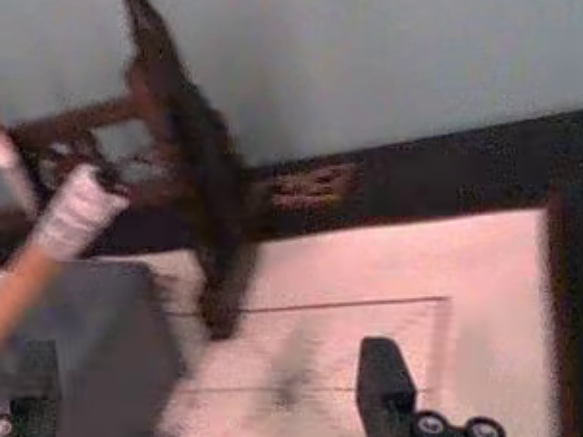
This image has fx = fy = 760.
### Check whether the point at (347, 162) lies at a greater depth than the brush at pixel (16, 278).
A: No
B: Yes
B

### How far is the brush at pixel (16, 278) away from the point at (420, 216)?
A: 98 centimeters
B: 21 centimeters
C: 45 centimeters
D: 212 centimeters
B

### Depth check: which is nearer the camera, the point at (25, 172) or the point at (362, 170)?
A: the point at (362, 170)
B: the point at (25, 172)
B

### How far would I have to move to get from the point at (297, 295) to the point at (354, 64) in a straight line?
A: 7 centimeters
B: 70 centimeters
C: 15 centimeters
D: 32 centimeters
C

### How far does the camera sit from the point at (212, 387)?
A: 96 centimeters
B: 19 centimeters
C: 33 centimeters
D: 56 centimeters
C

